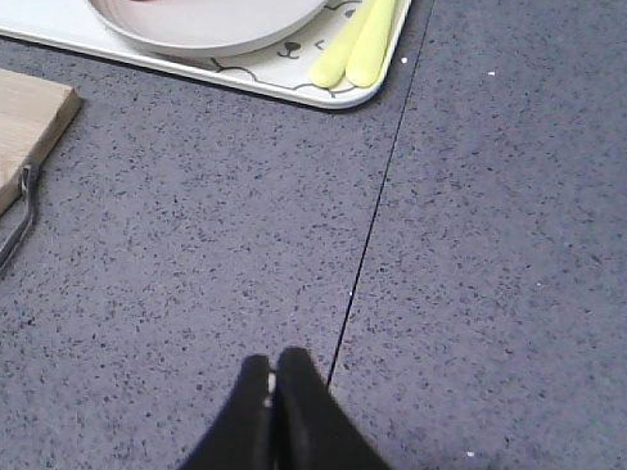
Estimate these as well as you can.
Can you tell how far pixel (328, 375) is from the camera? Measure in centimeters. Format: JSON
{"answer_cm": 33.1}
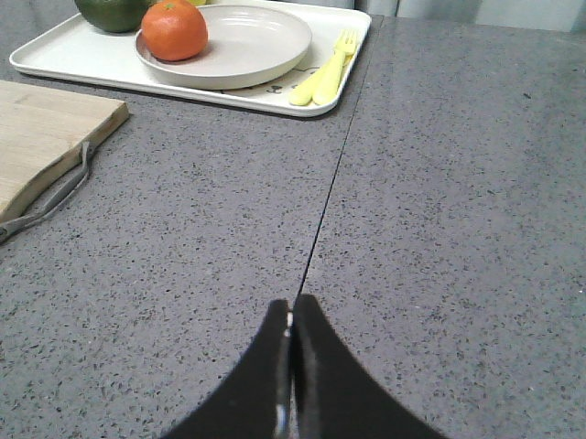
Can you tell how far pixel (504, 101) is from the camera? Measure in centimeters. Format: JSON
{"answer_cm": 46.8}
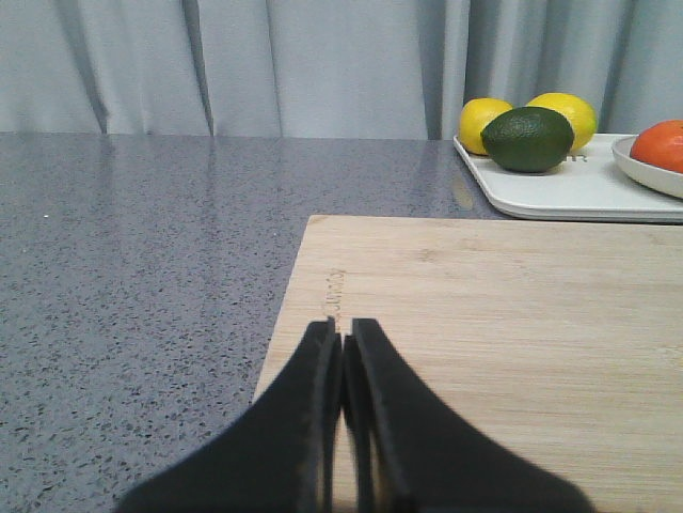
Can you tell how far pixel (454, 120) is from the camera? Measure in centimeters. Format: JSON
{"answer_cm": 66.7}
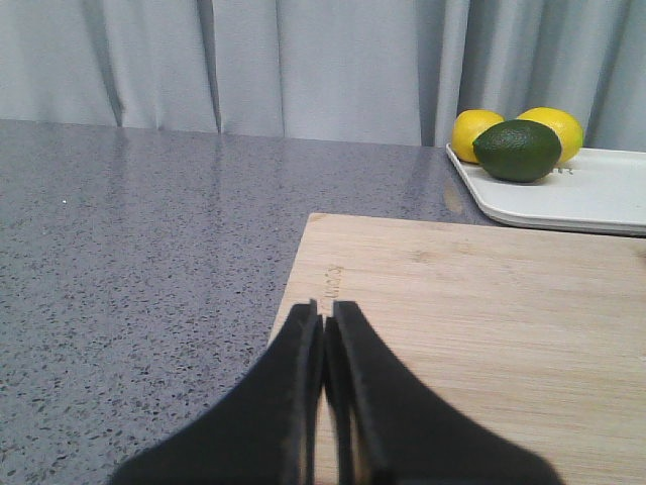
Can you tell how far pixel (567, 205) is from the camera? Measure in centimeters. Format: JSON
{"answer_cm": 46.5}
